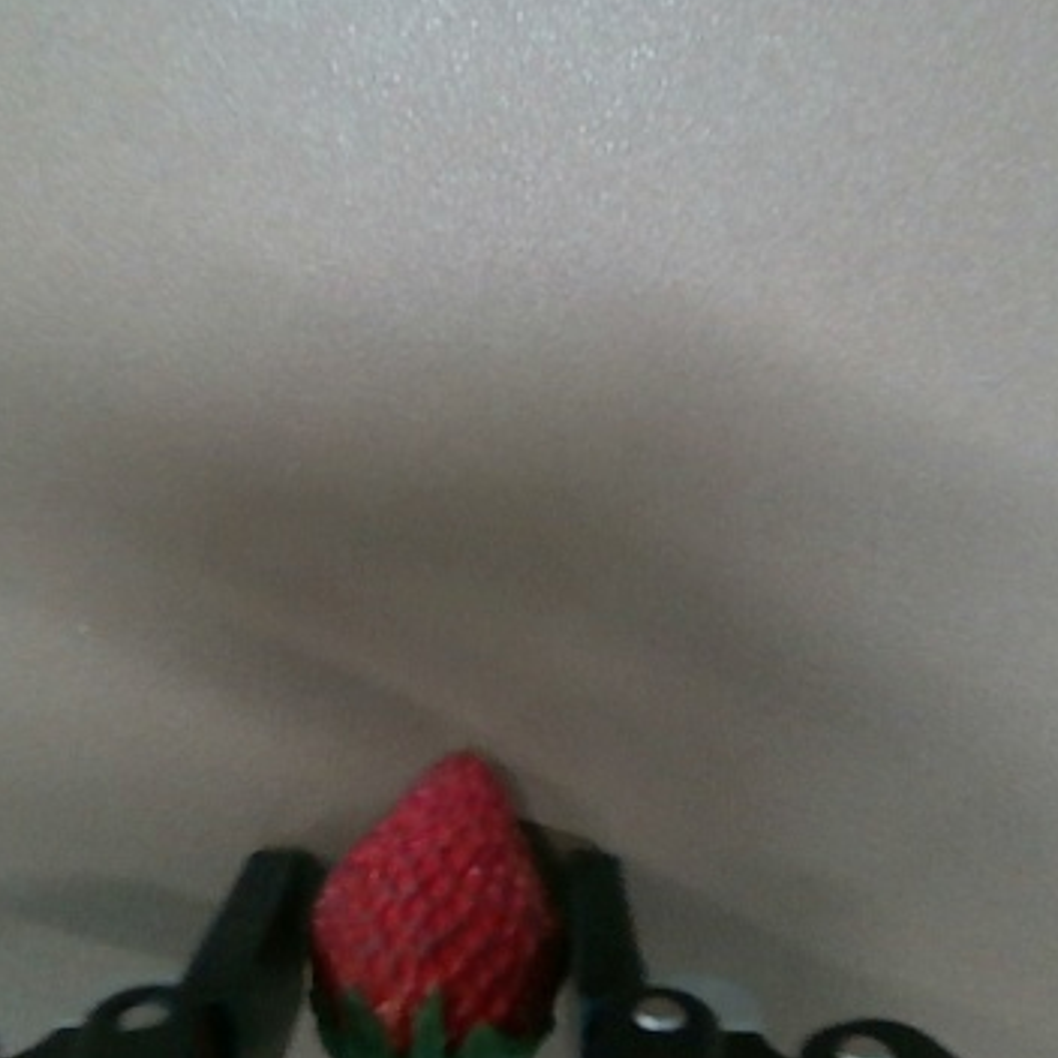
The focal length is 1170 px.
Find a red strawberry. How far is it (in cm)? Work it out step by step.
Position in the image: (437, 921)
Edges: (318, 984), (547, 895)
Size in the image = sqrt((547 - 318)^2 + (984 - 895)^2) = 246 px
True size: about 2.8 cm
Distance from the camera = focal length * true size / size in the image = 1170 * 2.8 / 246 = 13.3 cm
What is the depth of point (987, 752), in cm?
14.7
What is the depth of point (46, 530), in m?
0.14
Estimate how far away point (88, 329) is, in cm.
13.7
